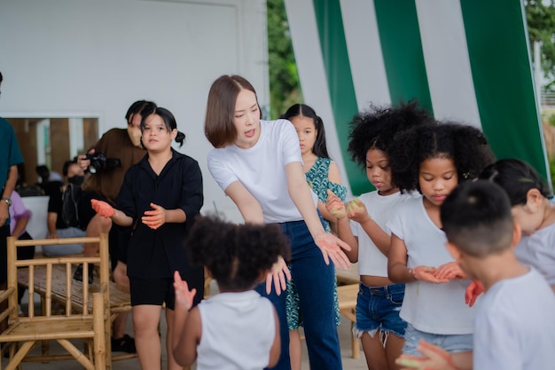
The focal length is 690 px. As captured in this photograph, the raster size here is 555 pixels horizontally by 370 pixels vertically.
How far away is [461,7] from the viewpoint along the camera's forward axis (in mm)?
3754

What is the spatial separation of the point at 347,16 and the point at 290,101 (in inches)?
605

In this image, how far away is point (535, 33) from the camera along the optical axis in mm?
4703

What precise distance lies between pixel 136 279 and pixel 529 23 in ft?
9.87

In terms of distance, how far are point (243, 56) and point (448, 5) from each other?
2.61m

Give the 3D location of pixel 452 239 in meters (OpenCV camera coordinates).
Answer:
(0.41, 0.13, 1.65)

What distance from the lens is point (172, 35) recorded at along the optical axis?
5887 mm

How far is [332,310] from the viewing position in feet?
8.95

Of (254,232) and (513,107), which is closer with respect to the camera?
(254,232)

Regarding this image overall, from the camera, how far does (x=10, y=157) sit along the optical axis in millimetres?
4008

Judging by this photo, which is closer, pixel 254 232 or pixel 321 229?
pixel 254 232

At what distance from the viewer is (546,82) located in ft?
15.0

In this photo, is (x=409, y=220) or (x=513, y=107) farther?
(x=513, y=107)

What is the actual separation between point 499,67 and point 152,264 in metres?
2.02

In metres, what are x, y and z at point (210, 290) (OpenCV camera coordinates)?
(-0.59, 0.93, 6.13)

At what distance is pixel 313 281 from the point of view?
2.69 m

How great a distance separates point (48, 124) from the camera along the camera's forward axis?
5594mm

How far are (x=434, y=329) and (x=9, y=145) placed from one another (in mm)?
2840

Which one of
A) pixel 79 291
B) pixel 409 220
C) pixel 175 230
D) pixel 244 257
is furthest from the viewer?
pixel 79 291

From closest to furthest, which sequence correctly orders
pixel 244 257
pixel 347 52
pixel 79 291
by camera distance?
pixel 244 257 → pixel 79 291 → pixel 347 52

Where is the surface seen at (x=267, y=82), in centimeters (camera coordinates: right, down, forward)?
(-9, -92, 625)

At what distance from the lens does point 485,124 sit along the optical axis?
12.2 feet

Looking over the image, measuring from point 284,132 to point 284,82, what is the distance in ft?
58.5
